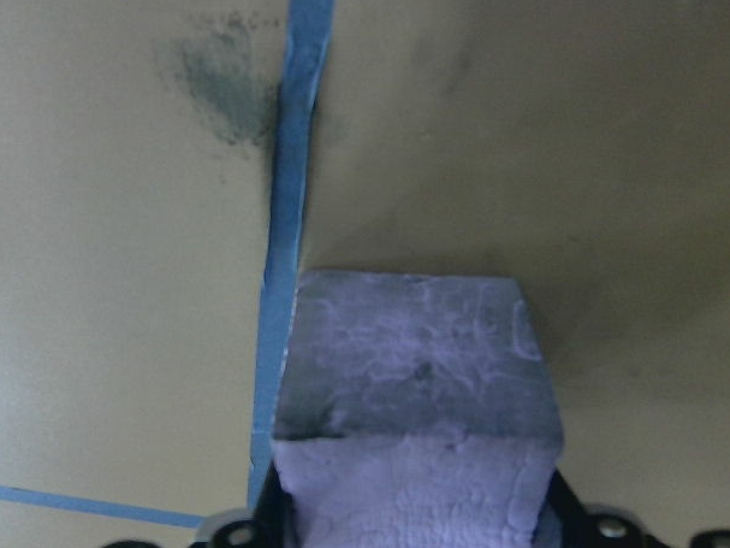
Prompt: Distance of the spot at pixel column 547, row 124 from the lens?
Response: 13.4 cm

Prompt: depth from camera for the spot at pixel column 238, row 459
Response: 21.0 cm

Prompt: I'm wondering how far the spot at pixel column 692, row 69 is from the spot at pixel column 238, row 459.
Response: 18.9 cm

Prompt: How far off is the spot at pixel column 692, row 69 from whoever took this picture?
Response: 12.5 cm

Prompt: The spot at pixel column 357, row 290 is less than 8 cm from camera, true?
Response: nope

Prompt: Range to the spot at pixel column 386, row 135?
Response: 13.8 cm

